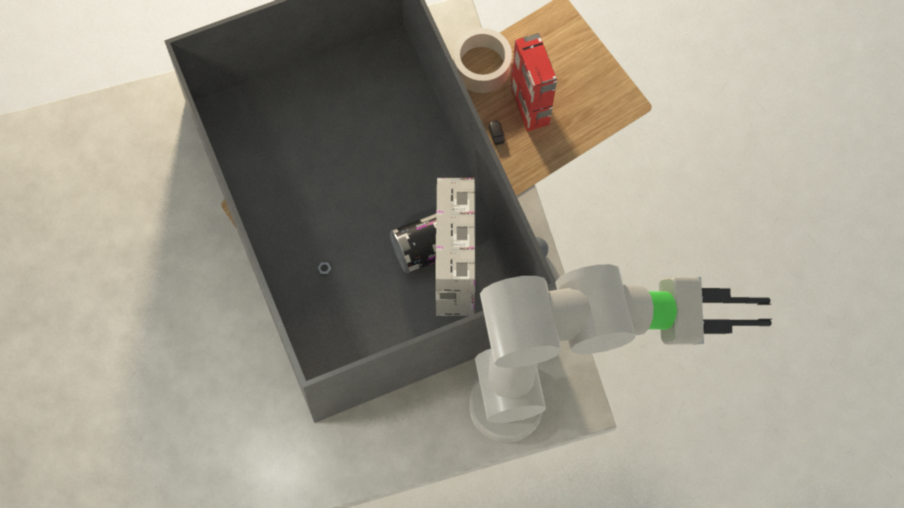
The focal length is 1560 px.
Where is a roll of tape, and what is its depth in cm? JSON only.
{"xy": [489, 42], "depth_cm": 263.6}
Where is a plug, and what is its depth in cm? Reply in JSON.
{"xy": [496, 132], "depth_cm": 258.7}
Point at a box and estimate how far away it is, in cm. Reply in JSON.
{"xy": [532, 82], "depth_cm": 244.2}
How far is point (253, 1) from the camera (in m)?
3.413
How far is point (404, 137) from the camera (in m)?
2.598
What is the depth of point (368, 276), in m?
2.515
